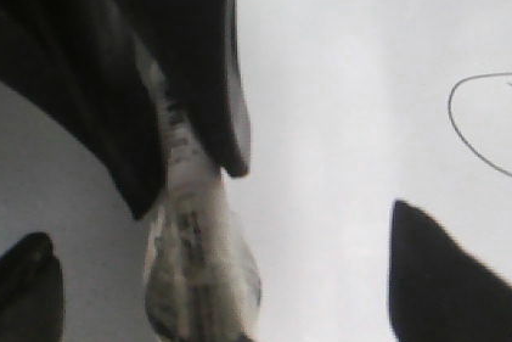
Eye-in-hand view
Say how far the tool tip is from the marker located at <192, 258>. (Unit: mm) 17
